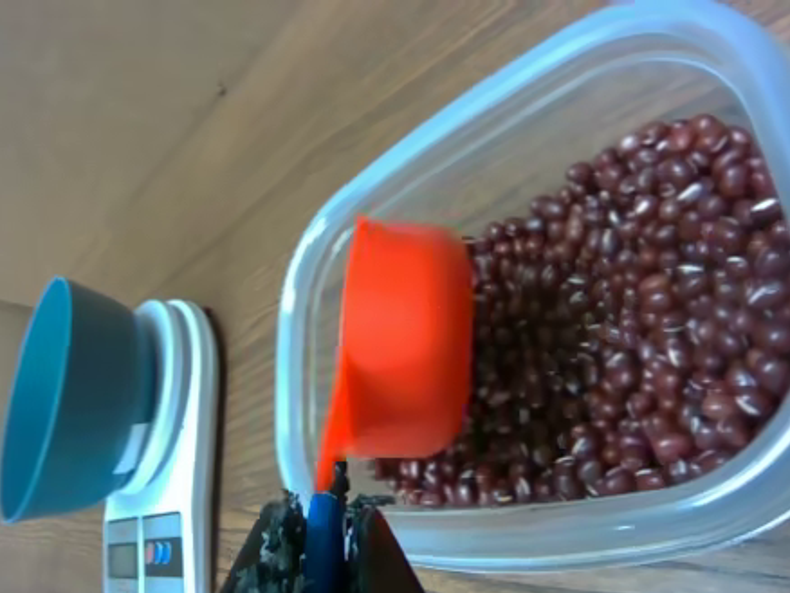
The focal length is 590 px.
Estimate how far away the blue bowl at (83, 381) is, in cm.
37.4
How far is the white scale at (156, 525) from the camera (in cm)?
38.3
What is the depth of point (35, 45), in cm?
49.2
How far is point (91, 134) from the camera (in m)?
0.605
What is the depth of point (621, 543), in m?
0.109
